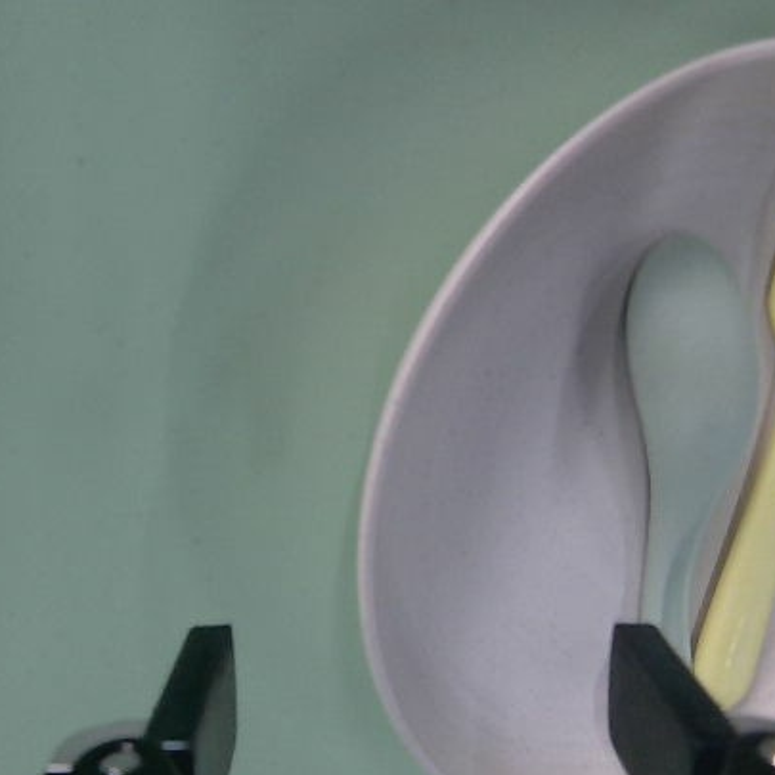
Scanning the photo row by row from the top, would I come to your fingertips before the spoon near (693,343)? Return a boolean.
false
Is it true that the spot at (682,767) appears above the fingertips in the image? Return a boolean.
false
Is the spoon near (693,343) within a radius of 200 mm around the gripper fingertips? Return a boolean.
true
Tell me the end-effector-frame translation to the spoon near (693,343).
right by 67 mm / up by 53 mm / forward by 69 mm
